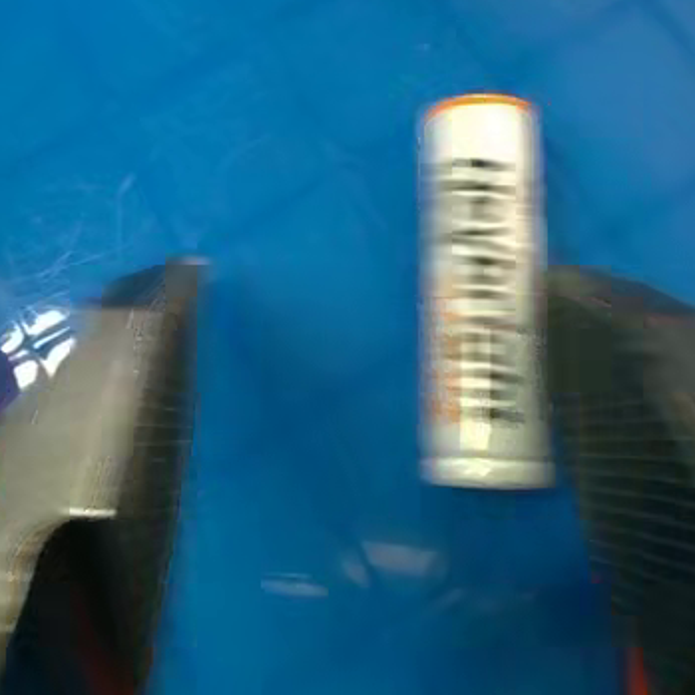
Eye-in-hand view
At its longest, the small whitish-silver cylindrical battery measures roughly 51 millimeters.
A grasp on the small whitish-silver cylindrical battery requires a jaw opening of about 14 millimeters.
In this image, the depth of the small whitish-silver cylindrical battery is roughly 95 millimeters.
